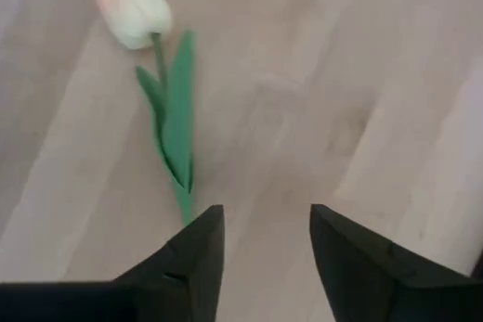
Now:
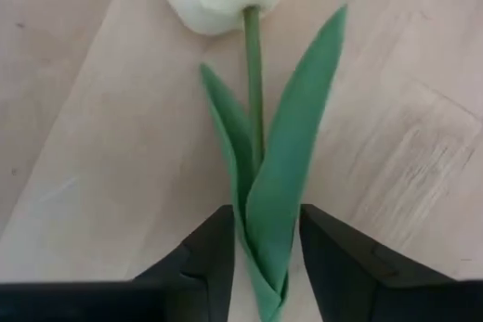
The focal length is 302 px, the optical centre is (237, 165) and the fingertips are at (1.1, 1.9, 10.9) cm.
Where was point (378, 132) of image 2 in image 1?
[239, 101]
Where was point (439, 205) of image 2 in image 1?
[285, 138]
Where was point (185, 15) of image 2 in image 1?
[122, 40]
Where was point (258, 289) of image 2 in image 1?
[175, 191]
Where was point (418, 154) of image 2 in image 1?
[268, 111]
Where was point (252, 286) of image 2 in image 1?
[173, 191]
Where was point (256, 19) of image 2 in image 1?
[159, 40]
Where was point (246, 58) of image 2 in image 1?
[157, 63]
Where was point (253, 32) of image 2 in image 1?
[158, 47]
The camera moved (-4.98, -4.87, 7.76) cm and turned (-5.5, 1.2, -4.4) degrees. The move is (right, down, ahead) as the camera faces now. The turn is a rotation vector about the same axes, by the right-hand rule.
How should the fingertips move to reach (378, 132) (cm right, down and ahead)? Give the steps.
In image 1: (239, 101)
Lens distortion: small
With the camera's turn undone = (239, 101) rotated by (5.5, -1.2, 4.4) degrees = (239, 70)
Disparity in x = 239 - 378 = -139 px
Pixels from centre = 239 - 237 = 2 px
Depth = (focal length × move right - pixels from centre × move ahead) / disparity = (302 × (-4.98) - 2 × 7.76) / (-139) = (-1503.96 - 15.52) / (-139) = -1519.48 / (-139) = 10.9 cm
Right of the camera = (x - centre x) × depth / focal length = (378 - 237) × 10.9 / 302 = 5.1 cm
Down from the camera = (y - centre y) × depth / focal length = (132 - 165) × 10.9 / 302 = -1.2 cm
Offset = (right, down, depth) - fingertips = (5.1, -1.2, 10.9) - (1.1, 1.9, 10.9) = (4.0, -3.1, 0.0) cm
Would the fingertips close on that exact spot? no
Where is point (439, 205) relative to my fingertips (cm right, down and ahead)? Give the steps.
In image 1: (285, 138)
Lens distortion: small
With the camera's turn undone = (285, 138) rotated by (5.5, -1.2, 4.4) degrees = (282, 112)
Disparity in x = 282 - 439 = -157 px
Pixels from centre = 282 - 237 = 45 px
Depth = (focal length × move right - pixels from centre × move ahead) / disparity = (302 × (-4.98) - 45 × 7.76) / (-157) = (-1503.96 - 349.2) / (-157) = -1853.16 / (-157) = 11.8 cm
Right of the camera = (x - centre x) × depth / focal length = (439 - 237) × 11.8 / 302 = 7.9 cm
Down from the camera = (y - centre y) × depth / focal length = (205 - 165) × 11.8 / 302 = 1.6 cm
Offset = (right, down, depth) - fingertips = (7.9, 1.6, 11.8) - (1.1, 1.9, 10.9) = (6.8, -0.3, 0.9) cm
Would the fingertips close on that exact spot? no
